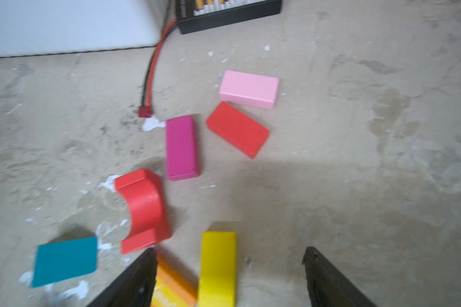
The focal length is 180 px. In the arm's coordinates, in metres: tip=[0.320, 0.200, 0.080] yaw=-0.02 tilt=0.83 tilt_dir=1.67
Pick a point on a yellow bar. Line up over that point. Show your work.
Yellow bar: pixel (217, 270)
Where the gripper would land: (235, 248)
Gap right in the image: about -0.015 m
Gap up in the image: about -0.015 m
Image right, in the arm's axes = (cos(yaw), sin(yaw)) = (cos(-0.02), sin(-0.02)) = (1.000, -0.020)
Image up, in the arm's axes = (-sin(yaw), cos(yaw)) = (0.020, 1.000)
Move = gap right * image right + gap up * image up = -0.015 * (1.000, -0.020) + (-0.015) * (0.020, 1.000) = (-0.015, -0.015) m
Goal = tip + move = (0.320, 0.200) + (-0.015, -0.015) = (0.305, 0.185) m
Length of the move = sqrt((-0.015)^2 + (-0.015)^2) = 0.021 m
Lined up before moving (within 0.02 m)? 0.021 >= 0.02, so no
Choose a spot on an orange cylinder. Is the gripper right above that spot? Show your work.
Orange cylinder: pixel (172, 294)
Where the gripper would land: (235, 248)
Gap right in the image: about -0.050 m
Gap up in the image: about -0.031 m
Image right, in the arm's axes = (cos(yaw), sin(yaw)) = (cos(-0.02), sin(-0.02)) = (1.000, -0.020)
Image up, in the arm's axes = (-sin(yaw), cos(yaw)) = (0.020, 1.000)
Move = gap right * image right + gap up * image up = -0.050 * (1.000, -0.020) + (-0.031) * (0.020, 1.000) = (-0.051, -0.030) m
Goal = tip + move = (0.320, 0.200) + (-0.051, -0.030) = (0.269, 0.170) m
Length of the move = sqrt((-0.051)^2 + (-0.030)^2) = 0.059 m
Lined up (within 0.02 m)? 0.059 >= 0.02, so no
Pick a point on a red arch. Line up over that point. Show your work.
Red arch: pixel (143, 211)
Where the gripper would land: (235, 248)
Gap right in the image: about -0.087 m
Gap up in the image: about 0.028 m
Image right, in the arm's axes = (cos(yaw), sin(yaw)) = (cos(-0.02), sin(-0.02)) = (1.000, -0.020)
Image up, in the arm's axes = (-sin(yaw), cos(yaw)) = (0.020, 1.000)
Move = gap right * image right + gap up * image up = -0.087 * (1.000, -0.020) + 0.028 * (0.020, 1.000) = (-0.086, 0.030) m
Goal = tip + move = (0.320, 0.200) + (-0.086, 0.030) = (0.234, 0.230) m
Length of the move = sqrt((-0.086)^2 + 0.030^2) = 0.091 m
Lined up before moving (within 0.02 m)? 0.091 >= 0.02, so no
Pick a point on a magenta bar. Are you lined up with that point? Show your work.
Magenta bar: pixel (181, 147)
Where the gripper would land: (235, 248)
Gap right in the image: about -0.053 m
Gap up in the image: about 0.085 m
Image right, in the arm's axes = (cos(yaw), sin(yaw)) = (cos(-0.02), sin(-0.02)) = (1.000, -0.020)
Image up, in the arm's axes = (-sin(yaw), cos(yaw)) = (0.020, 1.000)
Move = gap right * image right + gap up * image up = -0.053 * (1.000, -0.020) + 0.085 * (0.020, 1.000) = (-0.051, 0.086) m
Goal = tip + move = (0.320, 0.200) + (-0.051, 0.086) = (0.269, 0.286) m
Length of the move = sqrt((-0.051)^2 + 0.086^2) = 0.100 m
Lined up (within 0.02 m)? 0.100 >= 0.02, so no
